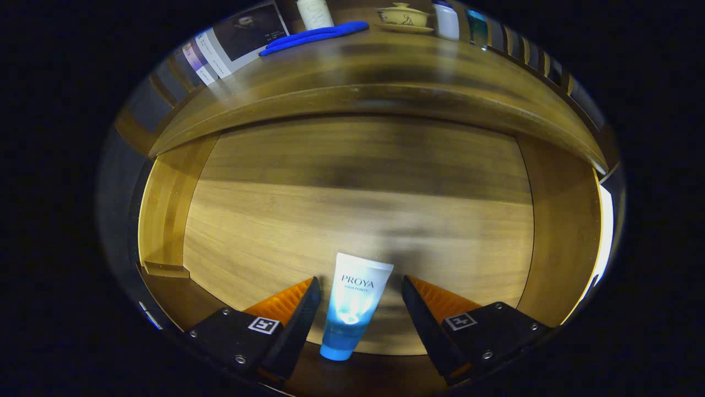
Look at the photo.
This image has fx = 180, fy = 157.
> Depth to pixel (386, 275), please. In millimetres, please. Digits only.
146
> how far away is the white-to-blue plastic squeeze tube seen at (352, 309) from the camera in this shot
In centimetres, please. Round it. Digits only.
14
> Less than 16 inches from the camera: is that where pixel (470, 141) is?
yes
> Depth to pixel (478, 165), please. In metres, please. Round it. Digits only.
0.17
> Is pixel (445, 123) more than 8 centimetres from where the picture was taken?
yes
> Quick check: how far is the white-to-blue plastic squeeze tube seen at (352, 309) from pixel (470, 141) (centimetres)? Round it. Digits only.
25
